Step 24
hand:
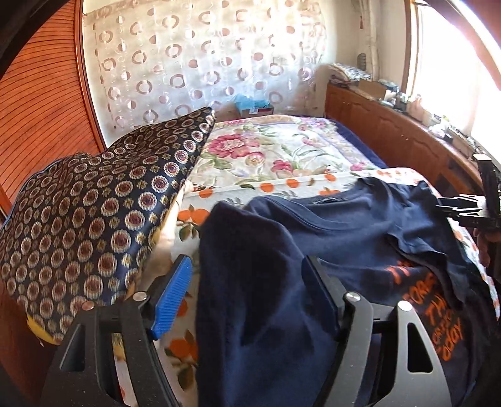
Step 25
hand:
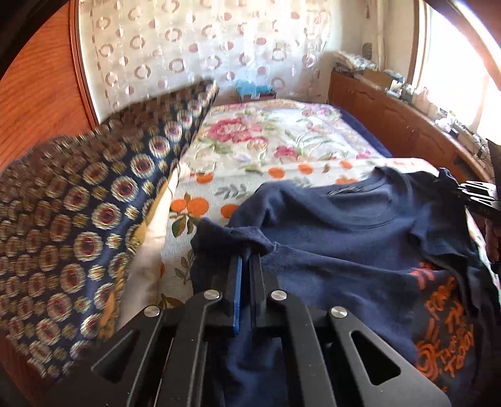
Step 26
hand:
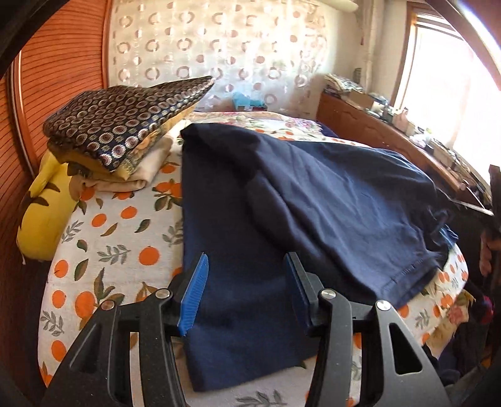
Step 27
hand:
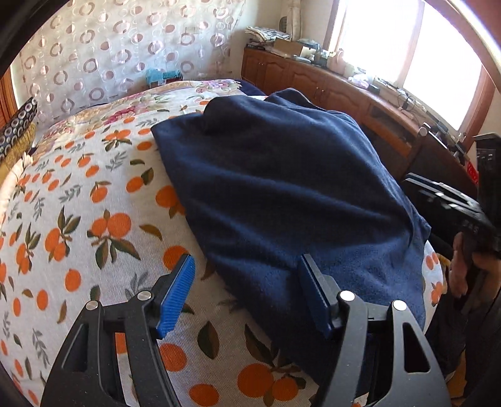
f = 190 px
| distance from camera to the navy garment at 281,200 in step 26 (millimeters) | 179 |
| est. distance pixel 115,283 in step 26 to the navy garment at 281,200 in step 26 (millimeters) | 168 |
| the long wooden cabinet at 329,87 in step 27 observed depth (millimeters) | 1065 |
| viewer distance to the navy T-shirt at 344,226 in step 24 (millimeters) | 221 |
